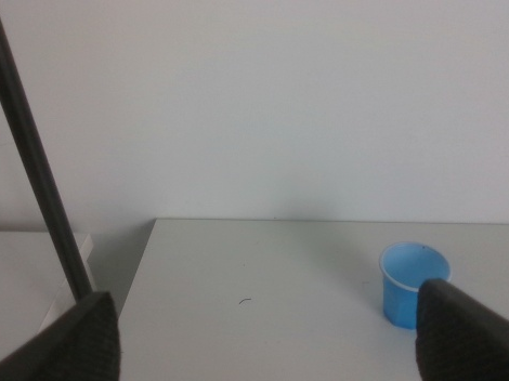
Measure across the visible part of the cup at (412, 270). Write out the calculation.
Physical span ≈ 8.5 cm
Edge pixels: (384, 311), (429, 247)
Span in pixels = √((429 − 384)² + (311 − 247)²) = 78 px
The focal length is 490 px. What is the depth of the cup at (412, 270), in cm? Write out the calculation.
Depth = focal length × physical span / span in pixels = 490 × 8.5 / 78 = 53.4 cm
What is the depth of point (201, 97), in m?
0.596
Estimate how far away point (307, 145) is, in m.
0.627
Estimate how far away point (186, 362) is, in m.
0.514
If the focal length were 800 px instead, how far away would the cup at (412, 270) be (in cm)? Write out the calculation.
Depth = focal length × physical span / span in pixels = 800 × 8.5 / 78 = 87.2 cm
